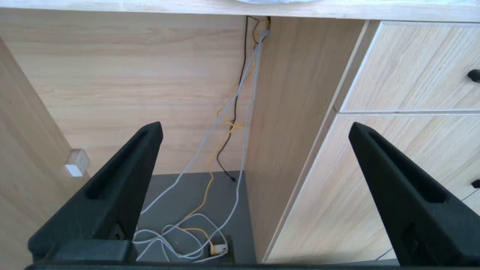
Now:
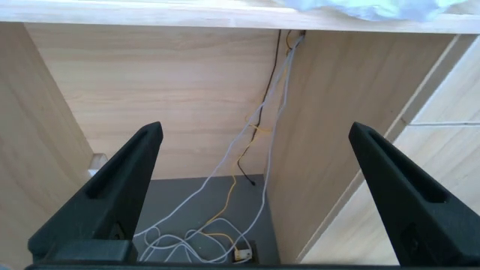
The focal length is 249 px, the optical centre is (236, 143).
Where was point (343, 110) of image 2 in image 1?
[294, 102]
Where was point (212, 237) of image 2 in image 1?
[189, 232]
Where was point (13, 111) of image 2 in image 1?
out of view
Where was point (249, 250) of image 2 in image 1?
[225, 245]
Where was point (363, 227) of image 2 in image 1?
[323, 220]
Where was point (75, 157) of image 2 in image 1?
[49, 151]
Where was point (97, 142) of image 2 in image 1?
[75, 137]
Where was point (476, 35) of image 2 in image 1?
[379, 21]
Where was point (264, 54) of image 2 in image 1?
[233, 49]
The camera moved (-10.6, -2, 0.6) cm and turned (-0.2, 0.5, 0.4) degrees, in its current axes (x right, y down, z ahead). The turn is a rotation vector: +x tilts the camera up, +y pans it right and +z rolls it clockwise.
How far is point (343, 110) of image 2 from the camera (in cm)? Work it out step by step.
In image 1: (294, 102)
Lens distortion: small
Without the rotation = (294, 102) rotated by (0.2, -0.5, -0.4) degrees = (291, 101)
Parallax in x = 291 - 343 = -52 px
Pixels from centre = 291 - 236 = 55 px
Depth = (focal length * move right - pixels from centre * move ahead) / parallax = (249 * (-10.6) - 55 * 0.6) / (-52) = (-2639.4 - 33) / (-52) = -2672.4 / (-52) = 51.4 cm
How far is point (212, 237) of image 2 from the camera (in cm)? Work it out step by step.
In image 1: (189, 232)
Lens distortion: small
Without the rotation = (189, 232) rotated by (0.2, -0.5, -0.4) degrees = (187, 232)
Parallax in x = 187 - 212 = -25 px
Pixels from centre = 187 - 236 = -49 px
Depth = (focal length * move right - pixels from centre * move ahead) / parallax = (249 * (-10.6) - (-49) * 0.6) / (-25) = (-2639.4 - (-29.4)) / (-25) = -2610 / (-25) = 104.4 cm
